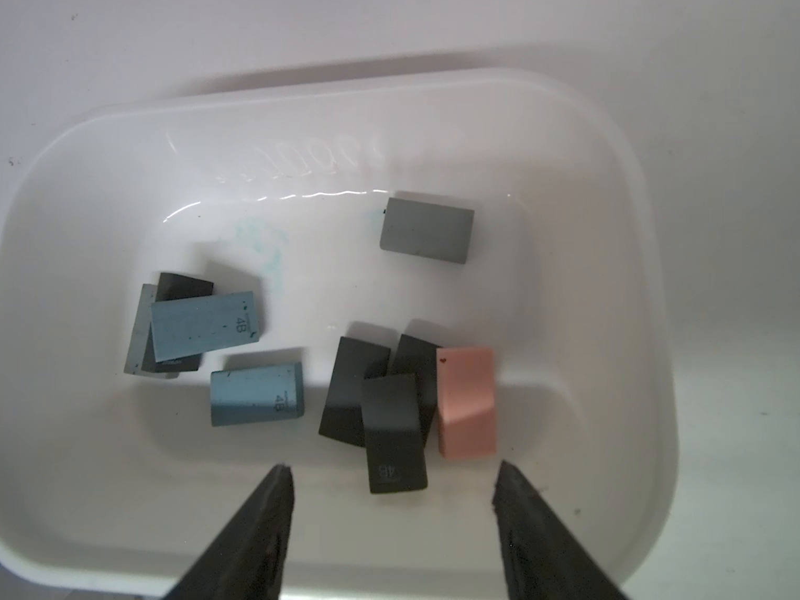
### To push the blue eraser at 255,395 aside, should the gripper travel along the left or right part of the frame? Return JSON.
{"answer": "left"}

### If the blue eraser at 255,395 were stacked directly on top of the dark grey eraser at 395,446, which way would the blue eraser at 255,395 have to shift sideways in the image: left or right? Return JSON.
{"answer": "right"}

